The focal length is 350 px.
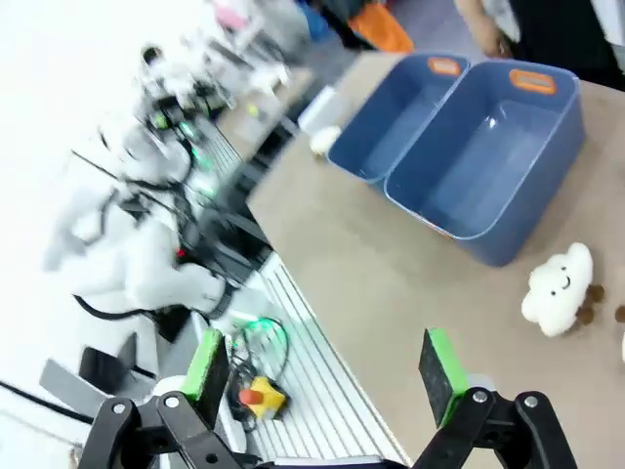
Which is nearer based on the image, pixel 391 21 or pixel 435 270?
pixel 435 270

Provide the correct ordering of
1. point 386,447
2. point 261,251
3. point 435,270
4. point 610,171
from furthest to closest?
1. point 261,251
2. point 386,447
3. point 435,270
4. point 610,171

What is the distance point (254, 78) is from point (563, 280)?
2.466m

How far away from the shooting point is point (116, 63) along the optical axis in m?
3.425

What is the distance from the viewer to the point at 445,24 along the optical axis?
7.537ft

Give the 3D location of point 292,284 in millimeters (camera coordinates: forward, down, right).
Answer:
(976, 121, -58)

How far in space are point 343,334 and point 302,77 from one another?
1.645 metres

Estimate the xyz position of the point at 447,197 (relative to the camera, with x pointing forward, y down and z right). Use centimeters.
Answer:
(51.5, -6.7, 20.7)

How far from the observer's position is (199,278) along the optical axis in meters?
0.916

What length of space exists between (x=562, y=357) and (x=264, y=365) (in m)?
0.757

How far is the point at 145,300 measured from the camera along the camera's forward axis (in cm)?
80.7

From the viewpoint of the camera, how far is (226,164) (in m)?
2.003

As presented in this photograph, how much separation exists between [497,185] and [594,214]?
15.4 cm

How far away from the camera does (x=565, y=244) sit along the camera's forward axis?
35.2 centimetres

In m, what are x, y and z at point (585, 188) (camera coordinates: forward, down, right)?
(0.355, -0.068, 0.349)

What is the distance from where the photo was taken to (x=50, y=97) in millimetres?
2885

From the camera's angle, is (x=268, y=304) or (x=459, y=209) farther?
(x=268, y=304)

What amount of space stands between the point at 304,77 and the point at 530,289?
1.769m

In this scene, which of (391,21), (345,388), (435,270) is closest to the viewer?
(435,270)

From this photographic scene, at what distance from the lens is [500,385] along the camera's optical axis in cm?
34.2

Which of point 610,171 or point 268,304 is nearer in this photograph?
point 610,171

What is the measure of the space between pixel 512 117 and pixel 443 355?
1.672ft

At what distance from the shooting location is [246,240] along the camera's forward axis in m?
2.285
